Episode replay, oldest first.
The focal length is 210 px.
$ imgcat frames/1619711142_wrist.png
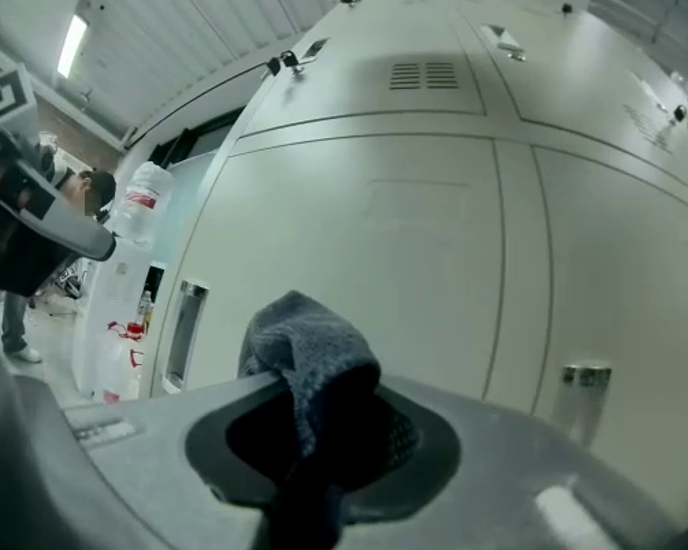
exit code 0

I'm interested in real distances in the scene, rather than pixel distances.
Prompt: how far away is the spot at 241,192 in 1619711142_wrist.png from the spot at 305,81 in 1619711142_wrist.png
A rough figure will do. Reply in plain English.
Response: Straight-line distance, the spot at 305,81 in 1619711142_wrist.png to the spot at 241,192 in 1619711142_wrist.png: 7 inches.

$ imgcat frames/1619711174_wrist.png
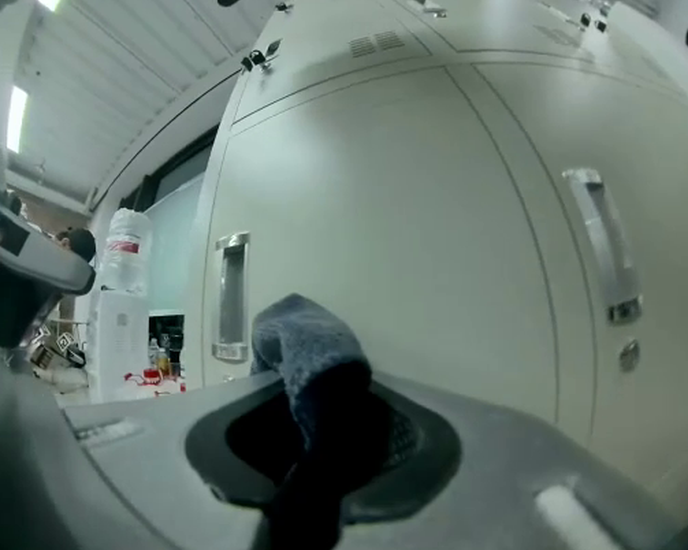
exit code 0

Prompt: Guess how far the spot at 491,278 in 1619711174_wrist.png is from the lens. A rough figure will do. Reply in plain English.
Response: Measured from the camera, the spot at 491,278 in 1619711174_wrist.png is 4 inches away.

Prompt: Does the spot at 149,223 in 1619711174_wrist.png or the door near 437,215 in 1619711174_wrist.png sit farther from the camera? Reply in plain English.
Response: Of the spot at 149,223 in 1619711174_wrist.png and the door near 437,215 in 1619711174_wrist.png, the more distant from the viewpoint is the spot at 149,223 in 1619711174_wrist.png.

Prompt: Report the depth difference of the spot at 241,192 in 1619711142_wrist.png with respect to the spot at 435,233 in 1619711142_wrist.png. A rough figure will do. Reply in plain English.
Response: Compared with the spot at 435,233 in 1619711142_wrist.png, the spot at 241,192 in 1619711142_wrist.png is farther from the lens by 2 inches.

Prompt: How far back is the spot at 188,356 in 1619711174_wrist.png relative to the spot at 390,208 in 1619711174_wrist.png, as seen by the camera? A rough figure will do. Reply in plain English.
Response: Compared with the spot at 390,208 in 1619711174_wrist.png, the spot at 188,356 in 1619711174_wrist.png is farther from the lens by 1 inch.

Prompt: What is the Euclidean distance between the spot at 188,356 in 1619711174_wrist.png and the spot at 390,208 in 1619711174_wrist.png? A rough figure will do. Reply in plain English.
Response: distance from the spot at 188,356 in 1619711174_wrist.png to the spot at 390,208 in 1619711174_wrist.png is roughly 9 inches

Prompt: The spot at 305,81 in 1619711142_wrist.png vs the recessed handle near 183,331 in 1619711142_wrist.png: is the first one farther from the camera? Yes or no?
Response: yes

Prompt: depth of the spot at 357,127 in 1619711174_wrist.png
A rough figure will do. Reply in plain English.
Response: The z-distance from the camera to the spot at 357,127 in 1619711174_wrist.png is 6 inches.

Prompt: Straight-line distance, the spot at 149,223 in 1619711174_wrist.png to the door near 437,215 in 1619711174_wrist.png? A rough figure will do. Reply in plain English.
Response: Measured in 3D, the distance from the spot at 149,223 in 1619711174_wrist.png to the door near 437,215 in 1619711174_wrist.png is 58 inches.

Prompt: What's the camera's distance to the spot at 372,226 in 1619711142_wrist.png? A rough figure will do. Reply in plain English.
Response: The spot at 372,226 in 1619711142_wrist.png lies at roughly 5 inches from the camera.

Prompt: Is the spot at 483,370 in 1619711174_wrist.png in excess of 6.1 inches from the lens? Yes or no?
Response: no

